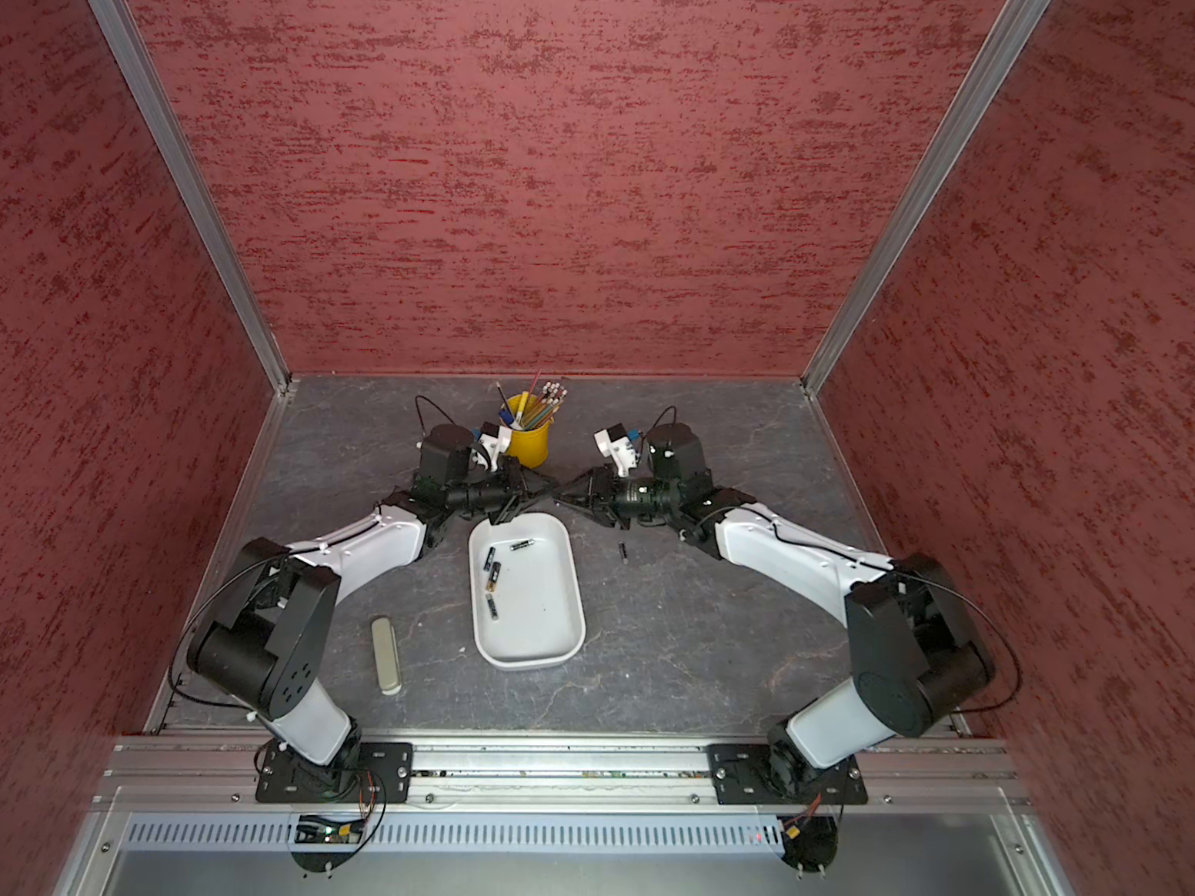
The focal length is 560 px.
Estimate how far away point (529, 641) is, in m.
0.862
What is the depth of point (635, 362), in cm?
124.1
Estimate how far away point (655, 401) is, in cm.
119.7
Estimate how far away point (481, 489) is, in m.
0.764
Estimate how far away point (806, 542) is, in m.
0.554
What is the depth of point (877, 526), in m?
1.061
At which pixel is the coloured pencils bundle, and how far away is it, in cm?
(536, 406), 98.9 cm
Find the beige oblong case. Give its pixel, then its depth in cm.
(390, 673), 81.0 cm
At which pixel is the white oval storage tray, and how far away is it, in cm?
(522, 568), 94.4 cm
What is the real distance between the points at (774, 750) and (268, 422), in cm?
109.1
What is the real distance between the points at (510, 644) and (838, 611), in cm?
49.9
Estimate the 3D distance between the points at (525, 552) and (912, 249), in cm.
85.5
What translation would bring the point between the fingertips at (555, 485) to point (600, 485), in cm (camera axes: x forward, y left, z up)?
-6.6, -5.9, 0.6
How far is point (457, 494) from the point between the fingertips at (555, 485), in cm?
16.9
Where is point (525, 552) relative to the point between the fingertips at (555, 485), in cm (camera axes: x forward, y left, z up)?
11.8, 4.5, -12.8
